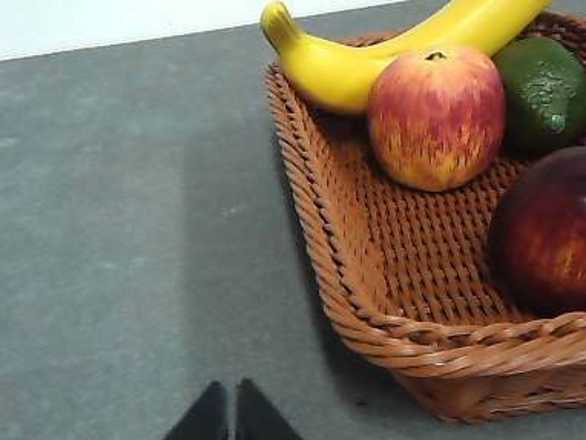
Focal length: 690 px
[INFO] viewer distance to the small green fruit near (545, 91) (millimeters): 377
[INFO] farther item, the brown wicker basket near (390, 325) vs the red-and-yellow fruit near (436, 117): red-and-yellow fruit
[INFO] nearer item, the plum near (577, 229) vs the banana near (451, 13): plum
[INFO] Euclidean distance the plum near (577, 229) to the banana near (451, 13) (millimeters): 198
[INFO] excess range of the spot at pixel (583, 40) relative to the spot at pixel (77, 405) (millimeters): 139
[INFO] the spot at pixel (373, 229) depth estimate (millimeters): 360
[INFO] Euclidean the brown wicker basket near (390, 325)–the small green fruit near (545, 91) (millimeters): 212
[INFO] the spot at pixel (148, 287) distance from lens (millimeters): 350
